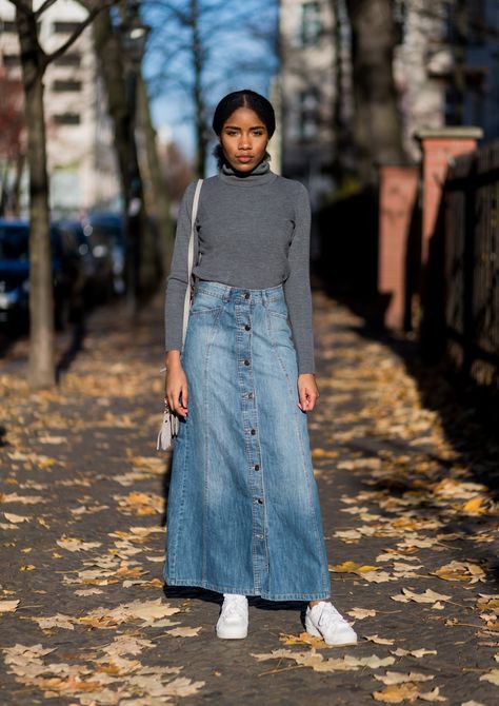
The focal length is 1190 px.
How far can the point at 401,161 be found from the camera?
19.0 m

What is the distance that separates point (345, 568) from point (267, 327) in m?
1.57

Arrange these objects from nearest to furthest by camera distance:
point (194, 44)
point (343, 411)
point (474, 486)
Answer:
point (474, 486)
point (343, 411)
point (194, 44)

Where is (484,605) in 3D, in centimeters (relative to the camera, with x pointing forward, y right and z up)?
(493, 98, -105)

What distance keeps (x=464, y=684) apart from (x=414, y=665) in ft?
0.80

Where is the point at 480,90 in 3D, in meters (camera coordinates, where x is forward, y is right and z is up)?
(38.38, 7.46, 8.48)

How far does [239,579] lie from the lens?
452cm

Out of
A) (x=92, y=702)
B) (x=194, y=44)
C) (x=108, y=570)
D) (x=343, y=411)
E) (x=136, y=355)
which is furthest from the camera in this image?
(x=194, y=44)

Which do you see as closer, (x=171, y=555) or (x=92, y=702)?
(x=92, y=702)

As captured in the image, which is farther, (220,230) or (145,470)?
(145,470)

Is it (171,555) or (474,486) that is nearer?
(171,555)

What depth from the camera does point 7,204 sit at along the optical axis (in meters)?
55.4

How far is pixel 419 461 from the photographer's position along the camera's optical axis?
835 cm

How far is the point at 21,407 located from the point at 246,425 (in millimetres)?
6739

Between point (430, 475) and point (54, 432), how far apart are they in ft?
10.9

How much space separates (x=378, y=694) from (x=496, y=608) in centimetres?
110

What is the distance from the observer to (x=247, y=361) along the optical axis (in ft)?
14.8

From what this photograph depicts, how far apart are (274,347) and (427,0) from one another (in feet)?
86.2

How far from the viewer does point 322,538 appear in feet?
15.0

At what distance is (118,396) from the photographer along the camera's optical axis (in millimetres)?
11914

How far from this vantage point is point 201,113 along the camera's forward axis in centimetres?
3669

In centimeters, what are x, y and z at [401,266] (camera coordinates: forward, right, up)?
(1816, 232, 133)

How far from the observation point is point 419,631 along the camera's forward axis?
4637 mm
